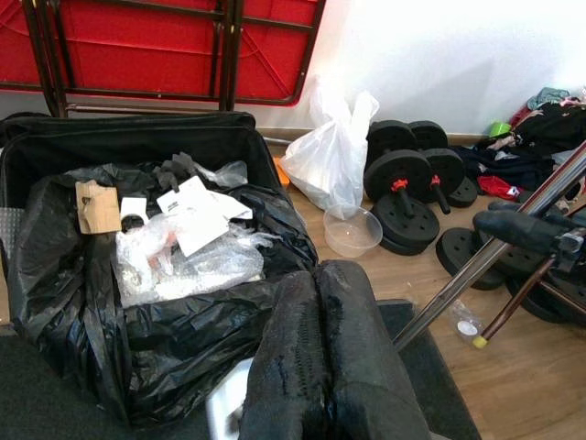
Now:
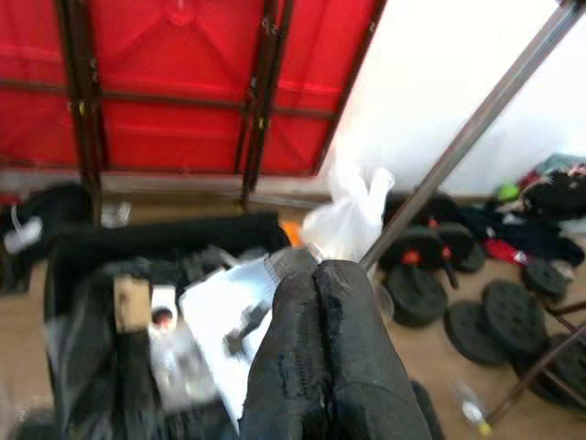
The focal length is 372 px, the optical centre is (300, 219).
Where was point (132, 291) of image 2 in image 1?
[97, 196]
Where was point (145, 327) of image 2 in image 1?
[112, 231]
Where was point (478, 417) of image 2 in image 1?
[473, 332]
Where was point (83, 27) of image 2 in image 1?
out of view
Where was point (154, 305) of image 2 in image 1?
[123, 213]
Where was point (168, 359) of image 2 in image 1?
[138, 260]
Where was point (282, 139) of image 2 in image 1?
[258, 58]
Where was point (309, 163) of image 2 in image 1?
[289, 88]
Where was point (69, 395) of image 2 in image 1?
[26, 282]
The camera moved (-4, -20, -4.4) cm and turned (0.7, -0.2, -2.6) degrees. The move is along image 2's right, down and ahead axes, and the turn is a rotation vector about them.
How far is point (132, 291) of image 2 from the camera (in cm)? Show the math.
In image 1: (97, 196)
Lens distortion: small
Without the rotation = (97, 196) rotated by (-0.7, 0.2, 2.6) degrees = (100, 191)
Shift in y = 191 - 291 = -100 px
Pixels from centre = 191 - 219 = -28 px
Depth = (focal length · move down - pixels from centre · move ahead) / shift = (372 · (-20) - (-28) · (-4.4)) / (-100) = (-7440 - 123.2) / (-100) = -7563.2 / (-100) = 75.6 cm
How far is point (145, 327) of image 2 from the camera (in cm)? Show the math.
In image 1: (112, 231)
Lens distortion: small
Without the rotation = (112, 231) rotated by (-0.7, 0.2, 2.6) degrees = (113, 227)
Shift in y = 227 - 327 = -100 px
Pixels from centre = 227 - 219 = 8 px
Depth = (focal length · move down - pixels from centre · move ahead) / shift = (372 · (-20) - 8 · (-4.4)) / (-100) = (-7440 - (-35.2)) / (-100) = -7404.8 / (-100) = 74.0 cm
